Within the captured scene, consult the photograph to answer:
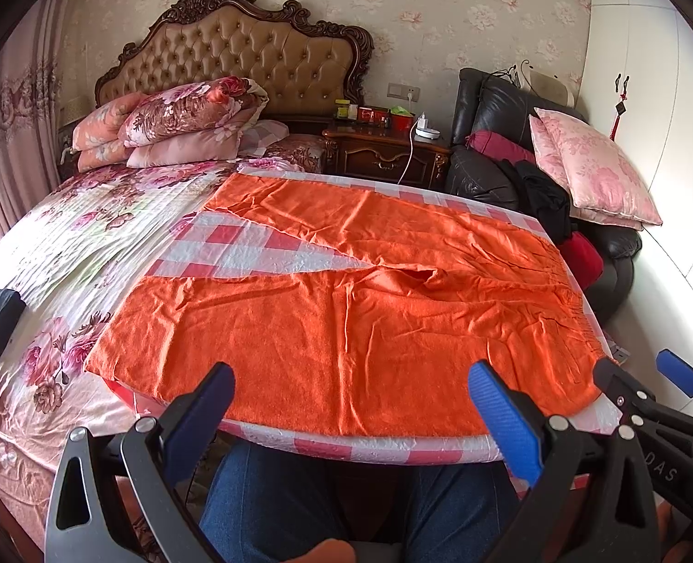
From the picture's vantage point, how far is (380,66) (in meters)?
1.24

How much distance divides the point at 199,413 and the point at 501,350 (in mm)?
352

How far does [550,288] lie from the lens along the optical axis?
0.42 meters

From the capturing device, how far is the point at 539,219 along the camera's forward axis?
31.36 inches

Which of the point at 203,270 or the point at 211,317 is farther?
the point at 203,270

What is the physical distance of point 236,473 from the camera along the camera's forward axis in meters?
0.28

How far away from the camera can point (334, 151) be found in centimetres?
118.4

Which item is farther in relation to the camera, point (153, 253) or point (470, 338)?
point (153, 253)

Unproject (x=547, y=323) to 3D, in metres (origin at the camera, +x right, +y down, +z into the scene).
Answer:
(0.311, 0.064, 0.357)

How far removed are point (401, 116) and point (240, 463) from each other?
1472mm

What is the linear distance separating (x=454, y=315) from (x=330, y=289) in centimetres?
17.1

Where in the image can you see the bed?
(78, 240)

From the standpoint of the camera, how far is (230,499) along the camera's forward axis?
9.52 inches

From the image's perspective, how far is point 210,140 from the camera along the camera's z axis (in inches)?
40.19

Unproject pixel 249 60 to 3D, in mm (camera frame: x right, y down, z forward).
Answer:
(-562, -1261, 1183)

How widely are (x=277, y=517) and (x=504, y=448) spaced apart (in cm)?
29.4

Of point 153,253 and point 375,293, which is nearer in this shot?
point 375,293

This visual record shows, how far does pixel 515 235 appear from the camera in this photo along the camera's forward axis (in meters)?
0.56

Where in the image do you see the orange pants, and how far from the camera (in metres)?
[354,314], 0.354 metres
